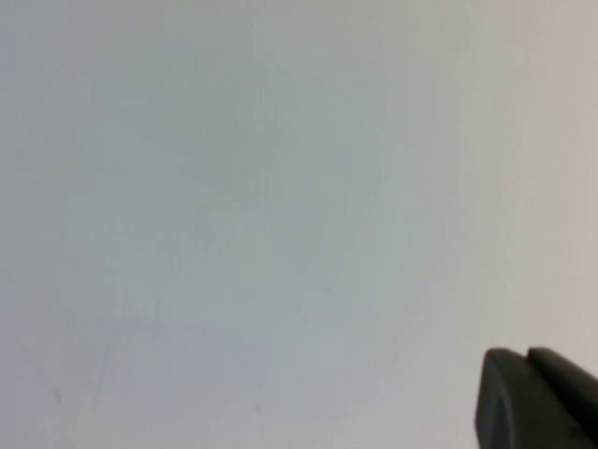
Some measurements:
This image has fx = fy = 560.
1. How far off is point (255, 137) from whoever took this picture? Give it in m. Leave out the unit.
0.599
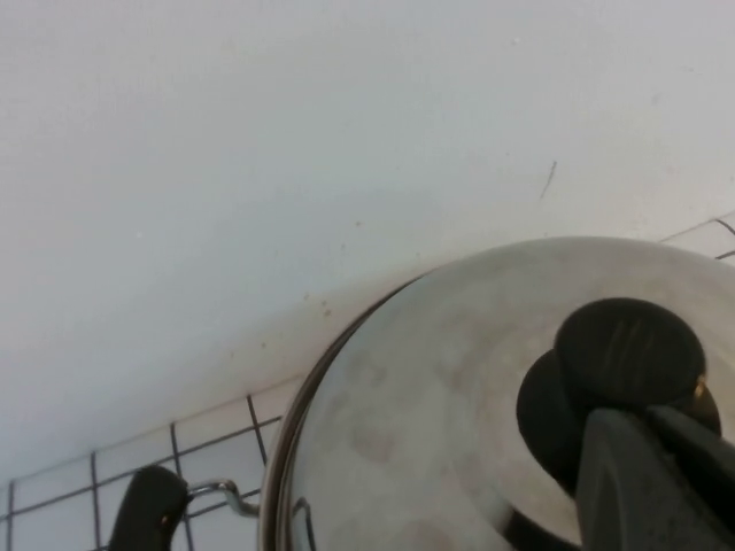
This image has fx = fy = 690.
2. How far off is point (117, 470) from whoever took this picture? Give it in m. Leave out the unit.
0.427
